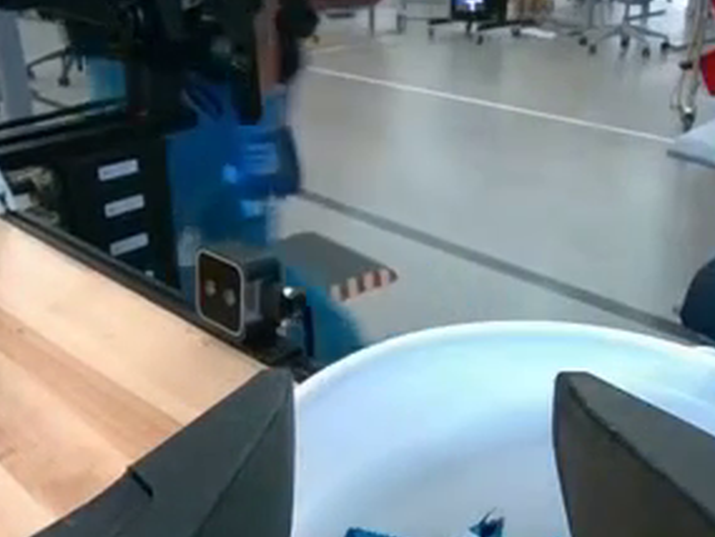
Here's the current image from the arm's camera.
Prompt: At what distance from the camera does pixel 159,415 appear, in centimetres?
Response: Depth: 40.7 centimetres.

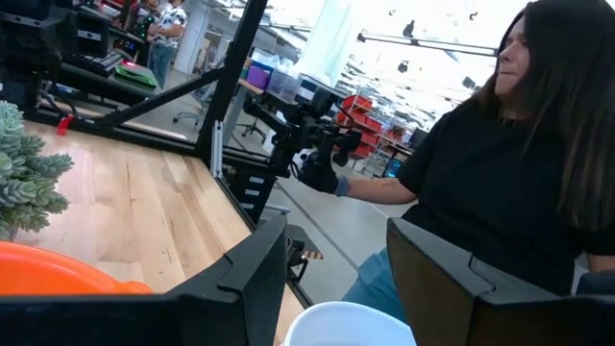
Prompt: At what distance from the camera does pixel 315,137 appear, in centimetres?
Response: Depth: 84.7 centimetres.

